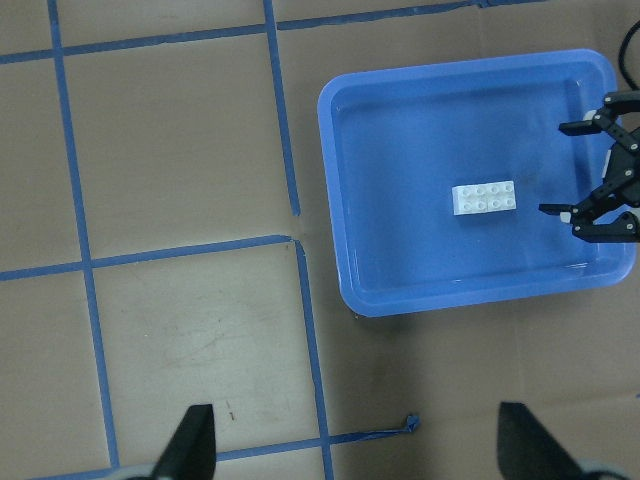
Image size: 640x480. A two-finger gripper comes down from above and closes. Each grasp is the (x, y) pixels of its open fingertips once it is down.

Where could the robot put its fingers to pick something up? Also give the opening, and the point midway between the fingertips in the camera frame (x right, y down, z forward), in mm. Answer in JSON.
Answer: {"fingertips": [[478, 176], [483, 221]], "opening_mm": 53, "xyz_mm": [182, -50, 534]}

